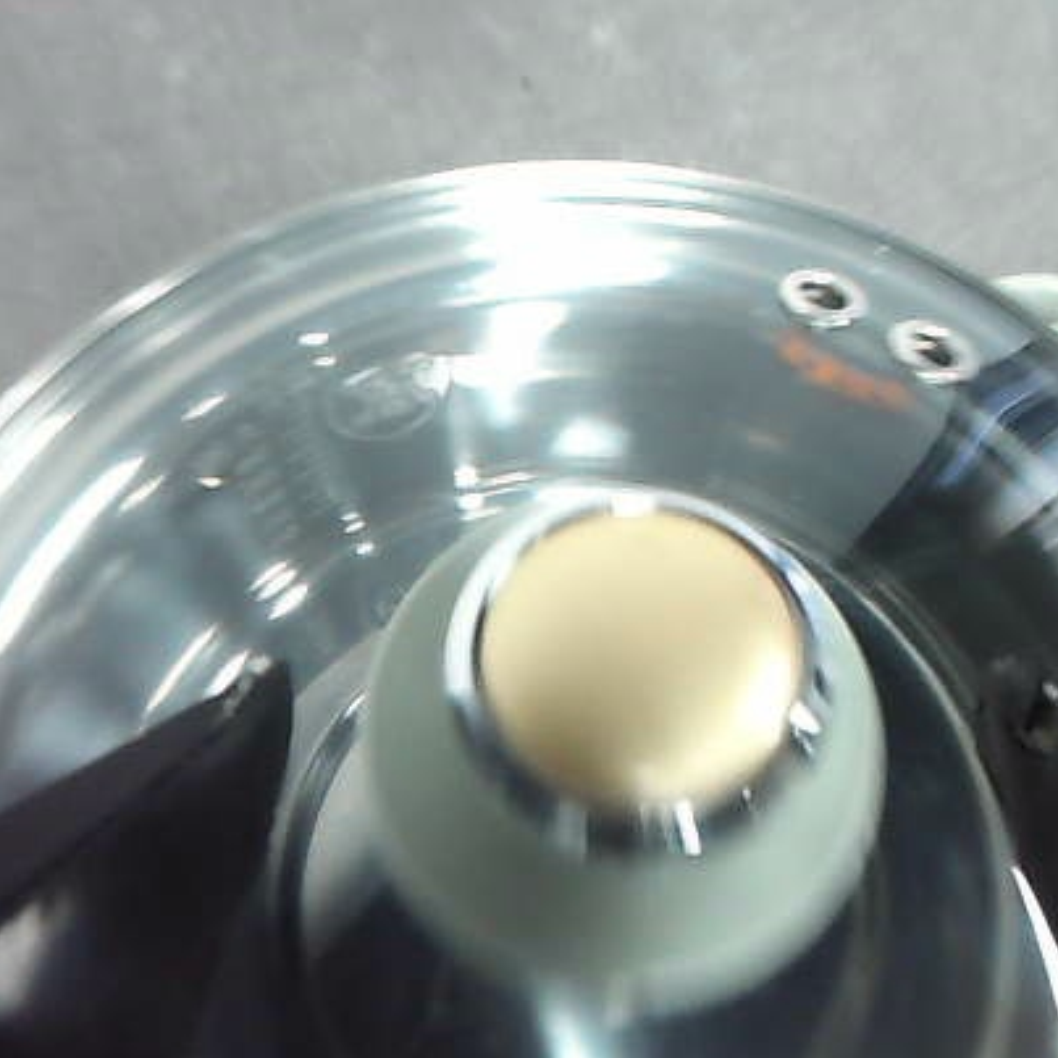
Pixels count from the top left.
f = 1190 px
Prompt: distance from camera to the knob?
Response: 14.1 centimetres

Prompt: What's the actual width across the knob?
Response: 3.9 centimetres

